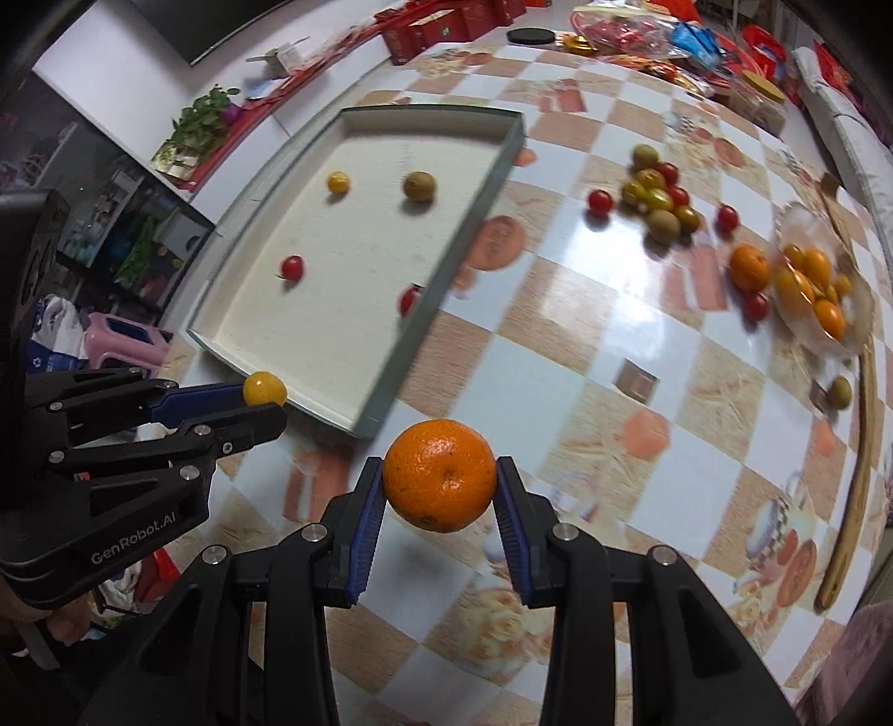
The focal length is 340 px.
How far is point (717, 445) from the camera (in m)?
0.161
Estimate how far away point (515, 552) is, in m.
0.080
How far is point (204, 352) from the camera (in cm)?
28.7
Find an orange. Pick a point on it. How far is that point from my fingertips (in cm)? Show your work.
Where the fingertips would meet: pixel (441, 476), depth ≈ 12.9 cm
Orange: pixel (440, 483), depth ≈ 10.3 cm
Ahead = object depth - fingertip depth = 10.3 - 12.9 = -2.6 cm
Right of the fingertips ≈ -0.1 cm
Down from the fingertips ≈ -0.5 cm
Distance = sqrt(ahead^2 + right^2 + down^2) = sqrt((-2.6)^2 + (-0.1)^2 + (-0.5)^2) = 2.6 cm
